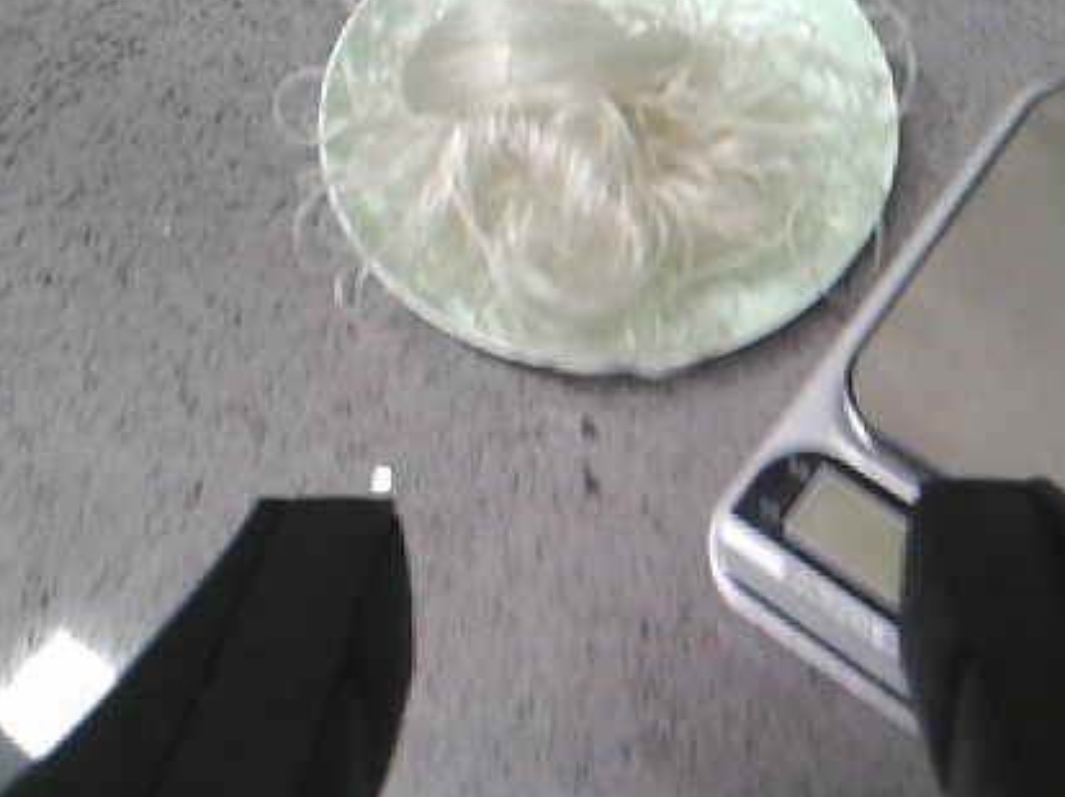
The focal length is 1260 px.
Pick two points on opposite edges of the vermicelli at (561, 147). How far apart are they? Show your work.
Actual size ≈ 17.2 cm
Endpoints: (326, 127), (877, 175)
Apparent size = √((877 - 326)² + (175 - 127)²) = 553 px
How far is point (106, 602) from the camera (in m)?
0.351
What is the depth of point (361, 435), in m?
0.374
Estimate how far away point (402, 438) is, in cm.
37.4
